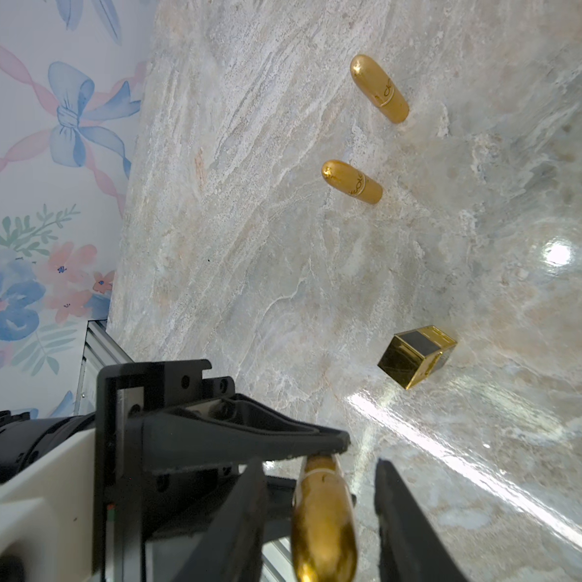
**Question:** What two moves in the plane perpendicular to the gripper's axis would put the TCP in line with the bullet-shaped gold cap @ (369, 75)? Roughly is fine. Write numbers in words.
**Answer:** one inch right, four inches up

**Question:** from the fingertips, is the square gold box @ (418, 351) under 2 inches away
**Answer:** no

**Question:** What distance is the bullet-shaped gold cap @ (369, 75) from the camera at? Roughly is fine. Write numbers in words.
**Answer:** nine inches

